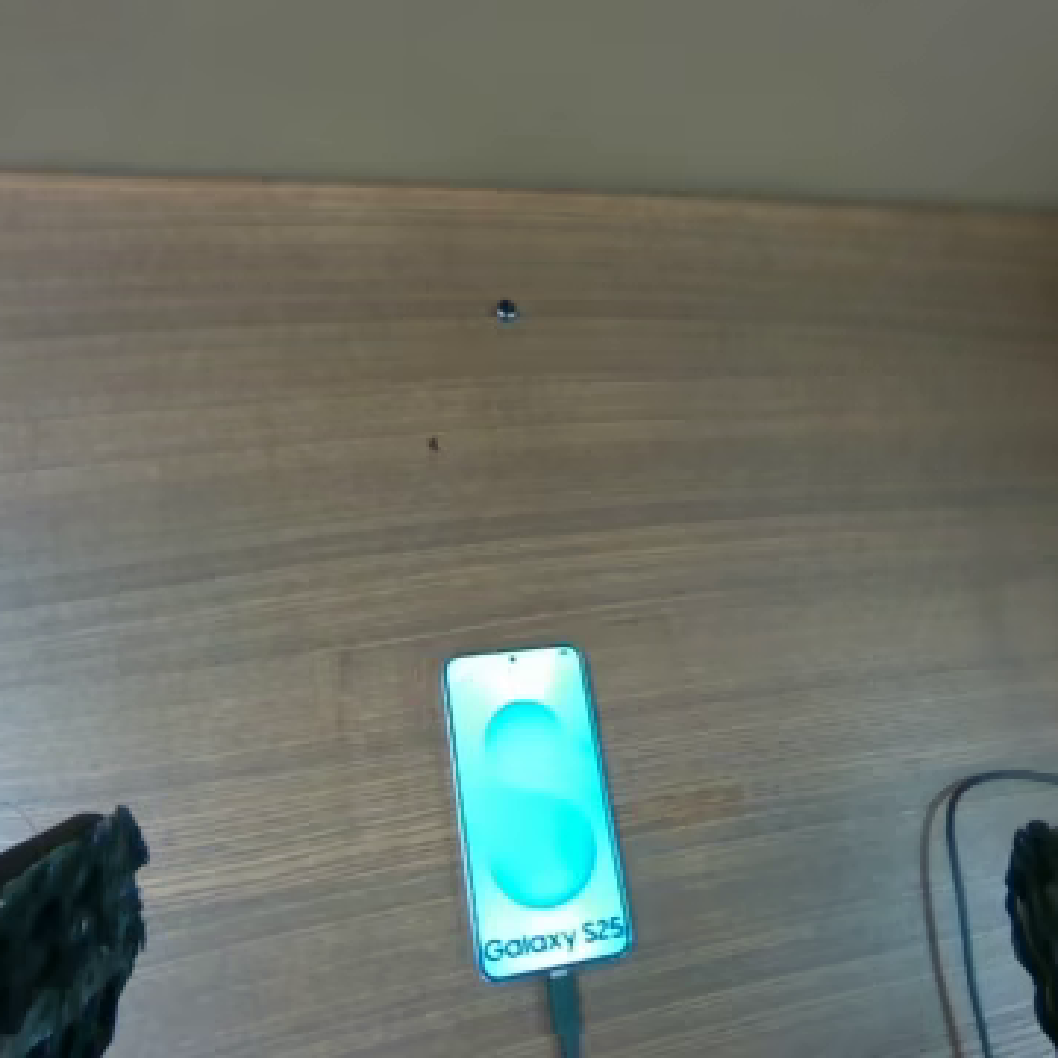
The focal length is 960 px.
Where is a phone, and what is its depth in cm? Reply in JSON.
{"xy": [548, 900], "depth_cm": 42.6}
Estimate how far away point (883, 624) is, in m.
0.536
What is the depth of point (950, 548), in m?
0.570
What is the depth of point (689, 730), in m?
0.481
